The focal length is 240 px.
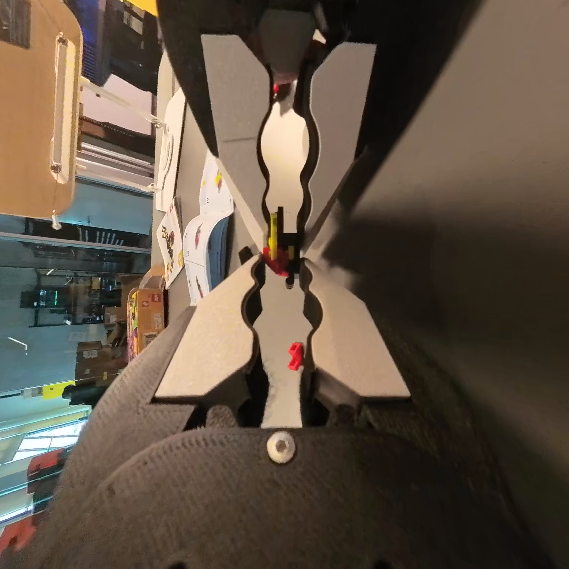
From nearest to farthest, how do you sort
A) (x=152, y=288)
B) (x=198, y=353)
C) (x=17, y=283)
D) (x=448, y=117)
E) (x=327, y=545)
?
(x=327, y=545) → (x=198, y=353) → (x=448, y=117) → (x=152, y=288) → (x=17, y=283)

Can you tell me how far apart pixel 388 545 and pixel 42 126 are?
0.594 m

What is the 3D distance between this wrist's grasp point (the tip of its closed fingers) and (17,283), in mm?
6462

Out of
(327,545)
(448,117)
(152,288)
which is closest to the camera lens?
(327,545)

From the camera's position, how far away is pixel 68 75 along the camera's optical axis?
36.9 centimetres

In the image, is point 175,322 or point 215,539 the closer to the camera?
point 215,539

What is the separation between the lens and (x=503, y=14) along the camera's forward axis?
9.2 centimetres

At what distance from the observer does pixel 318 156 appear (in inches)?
4.51

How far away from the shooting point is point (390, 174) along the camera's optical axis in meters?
0.124

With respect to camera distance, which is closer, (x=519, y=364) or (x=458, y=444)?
(x=458, y=444)

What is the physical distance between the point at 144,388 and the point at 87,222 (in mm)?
5155

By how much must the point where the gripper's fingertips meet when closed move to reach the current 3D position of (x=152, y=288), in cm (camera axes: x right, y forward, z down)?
(-24.4, 29.0, 2.2)

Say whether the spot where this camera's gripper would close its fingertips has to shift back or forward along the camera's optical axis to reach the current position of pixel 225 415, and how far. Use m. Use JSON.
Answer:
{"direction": "back", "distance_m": 0.094}

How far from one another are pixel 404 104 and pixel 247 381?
147 millimetres

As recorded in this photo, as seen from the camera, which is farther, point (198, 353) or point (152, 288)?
point (152, 288)

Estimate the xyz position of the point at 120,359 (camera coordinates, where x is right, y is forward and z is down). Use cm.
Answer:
(-228.6, 332.1, 104.9)

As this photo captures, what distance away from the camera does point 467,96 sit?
0.326 feet

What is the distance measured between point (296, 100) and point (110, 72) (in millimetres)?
2673

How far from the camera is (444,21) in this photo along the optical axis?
107mm

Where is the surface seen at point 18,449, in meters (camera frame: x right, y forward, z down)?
(-4.811, 4.318, 2.983)

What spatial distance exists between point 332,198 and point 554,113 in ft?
0.269

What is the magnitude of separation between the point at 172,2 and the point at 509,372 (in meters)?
0.174

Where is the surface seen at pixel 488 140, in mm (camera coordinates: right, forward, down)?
(80, 93, -57)

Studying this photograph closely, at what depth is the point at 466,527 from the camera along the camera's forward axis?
1.59 inches

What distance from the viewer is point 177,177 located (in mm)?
445

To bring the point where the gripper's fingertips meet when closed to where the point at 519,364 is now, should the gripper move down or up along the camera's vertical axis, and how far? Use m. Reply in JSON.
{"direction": "down", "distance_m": 0.043}

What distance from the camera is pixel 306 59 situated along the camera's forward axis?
11.6 centimetres
